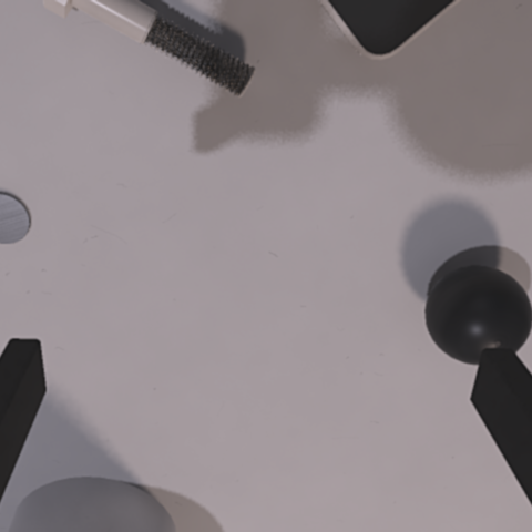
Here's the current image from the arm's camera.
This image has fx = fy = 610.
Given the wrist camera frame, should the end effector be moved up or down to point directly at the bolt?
Up
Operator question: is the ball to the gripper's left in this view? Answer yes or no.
No
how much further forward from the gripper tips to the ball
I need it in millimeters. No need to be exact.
91 millimetres
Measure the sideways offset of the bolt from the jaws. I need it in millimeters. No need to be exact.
Left by 27 millimetres
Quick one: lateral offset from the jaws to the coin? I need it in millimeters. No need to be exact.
Left by 95 millimetres
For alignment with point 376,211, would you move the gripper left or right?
Right
